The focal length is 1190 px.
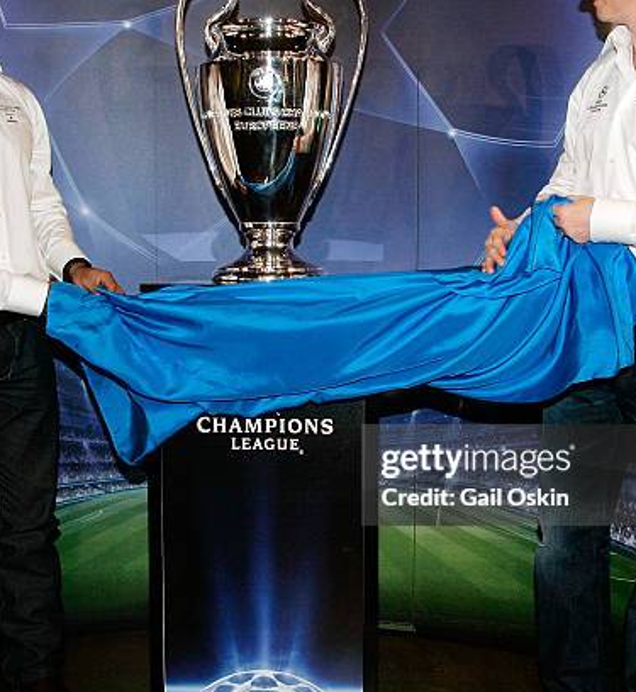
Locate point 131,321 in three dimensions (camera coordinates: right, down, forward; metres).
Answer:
(-0.35, -0.05, 2.22)

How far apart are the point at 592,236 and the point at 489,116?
101 centimetres

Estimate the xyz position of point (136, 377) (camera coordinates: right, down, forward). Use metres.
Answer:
(-0.34, 0.06, 2.23)

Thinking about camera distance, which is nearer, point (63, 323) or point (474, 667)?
point (63, 323)

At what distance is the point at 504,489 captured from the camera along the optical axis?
10.4ft

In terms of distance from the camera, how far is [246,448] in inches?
92.1

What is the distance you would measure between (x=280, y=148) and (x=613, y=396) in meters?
0.84

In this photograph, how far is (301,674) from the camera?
2393 millimetres

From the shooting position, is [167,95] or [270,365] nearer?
[270,365]

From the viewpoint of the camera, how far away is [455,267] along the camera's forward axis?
3118 mm

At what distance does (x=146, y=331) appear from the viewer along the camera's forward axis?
2.22 meters

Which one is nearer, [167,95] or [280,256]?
[280,256]

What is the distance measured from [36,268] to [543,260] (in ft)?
3.67

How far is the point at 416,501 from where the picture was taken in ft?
10.7

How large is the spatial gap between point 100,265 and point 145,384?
1042mm

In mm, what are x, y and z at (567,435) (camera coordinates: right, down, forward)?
(502, 179, 2418)

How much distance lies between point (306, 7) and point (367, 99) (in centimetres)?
62

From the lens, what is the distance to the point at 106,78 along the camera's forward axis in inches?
123

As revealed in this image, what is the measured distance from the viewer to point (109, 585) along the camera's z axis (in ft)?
10.8

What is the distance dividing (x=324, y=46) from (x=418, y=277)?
2.12 feet

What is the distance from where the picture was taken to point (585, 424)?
2394mm
